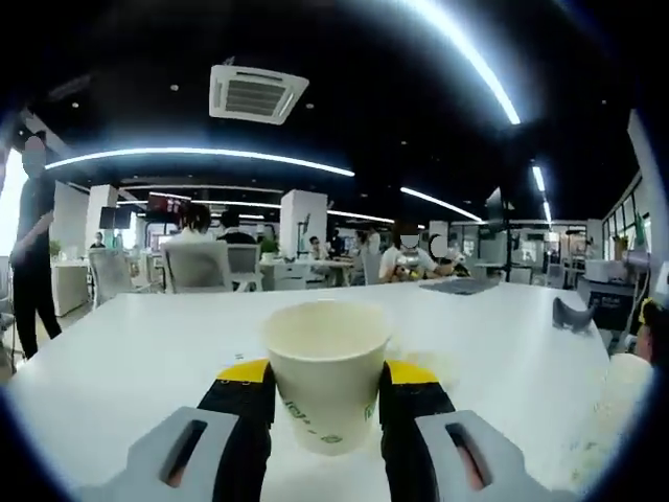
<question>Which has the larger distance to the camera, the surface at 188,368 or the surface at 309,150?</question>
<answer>the surface at 309,150</answer>
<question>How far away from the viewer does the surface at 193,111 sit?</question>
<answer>1.9 m</answer>
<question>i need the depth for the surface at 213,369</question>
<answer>0.3 m</answer>
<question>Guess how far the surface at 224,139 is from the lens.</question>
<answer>2.7 m</answer>
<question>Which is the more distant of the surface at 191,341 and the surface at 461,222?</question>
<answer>the surface at 461,222</answer>
